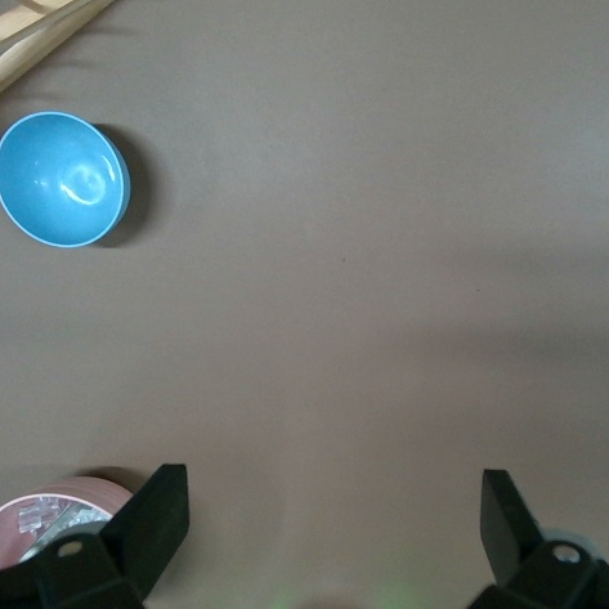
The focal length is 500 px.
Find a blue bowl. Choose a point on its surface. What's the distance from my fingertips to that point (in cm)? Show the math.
Where the fingertips would meet: pixel (335, 494), depth ~ 16.4 cm
Blue bowl: pixel (61, 180), depth ~ 53.8 cm
Forward = object depth - fingertip depth = 53.8 - 16.4 = 37.4 cm
Right of the fingertips ~ -32.2 cm
Down from the fingertips ~ -19.8 cm
Total distance = sqrt(forward**2 + right**2 + down**2) = sqrt(37.4**2 + (-32.2)**2 + (-19.8)**2) = 53.2 cm
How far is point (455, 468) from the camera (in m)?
0.62
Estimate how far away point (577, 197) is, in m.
0.55
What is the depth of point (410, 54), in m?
0.52
